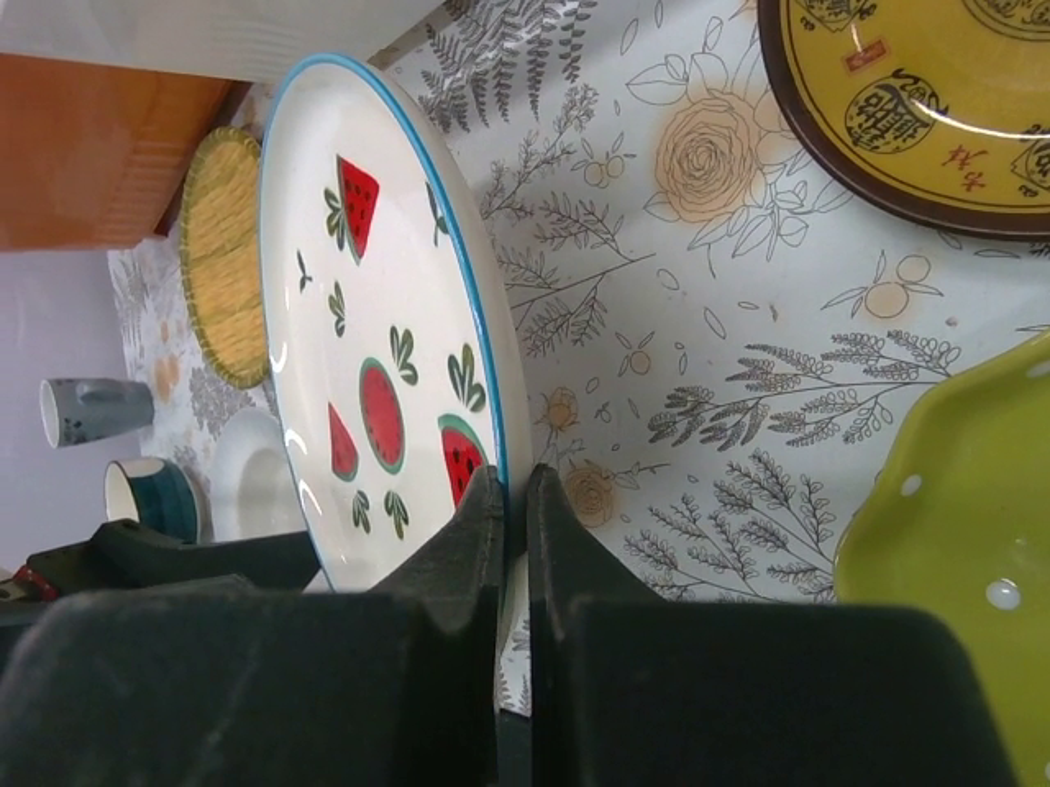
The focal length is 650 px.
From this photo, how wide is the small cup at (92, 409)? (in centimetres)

About 5.9 centimetres.

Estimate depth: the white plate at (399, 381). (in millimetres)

About 210 millimetres.

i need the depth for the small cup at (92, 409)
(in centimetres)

About 62.7 centimetres.

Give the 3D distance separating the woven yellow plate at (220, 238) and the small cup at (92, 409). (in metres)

About 0.280 metres.

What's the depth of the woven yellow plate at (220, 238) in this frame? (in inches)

About 18.8 inches.

